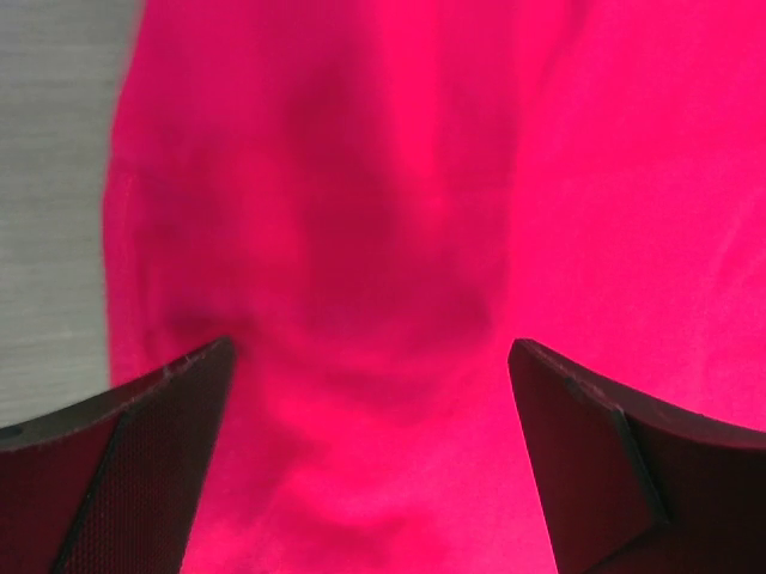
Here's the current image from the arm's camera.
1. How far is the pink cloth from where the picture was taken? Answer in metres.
0.14 metres
